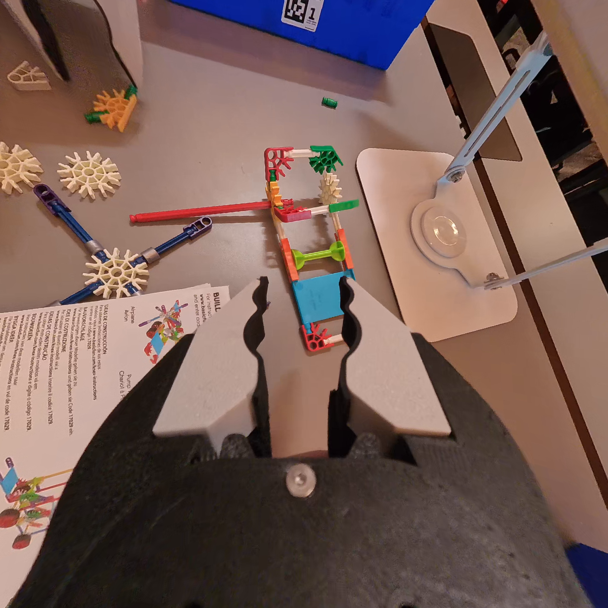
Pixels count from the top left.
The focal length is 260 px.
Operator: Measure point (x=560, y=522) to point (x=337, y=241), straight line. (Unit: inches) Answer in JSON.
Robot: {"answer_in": 13.6}
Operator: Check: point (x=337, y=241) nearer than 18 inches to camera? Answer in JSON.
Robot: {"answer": true}
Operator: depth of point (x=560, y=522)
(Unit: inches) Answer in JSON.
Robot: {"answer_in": 9.7}
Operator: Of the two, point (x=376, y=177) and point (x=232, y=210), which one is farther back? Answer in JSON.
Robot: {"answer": "point (x=376, y=177)"}
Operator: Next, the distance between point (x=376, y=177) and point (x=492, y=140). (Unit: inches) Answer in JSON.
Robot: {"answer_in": 9.6}
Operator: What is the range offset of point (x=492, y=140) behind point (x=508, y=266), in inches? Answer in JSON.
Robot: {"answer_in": 2.4}
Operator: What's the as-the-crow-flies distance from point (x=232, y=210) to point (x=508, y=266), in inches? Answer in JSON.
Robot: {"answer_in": 13.2}
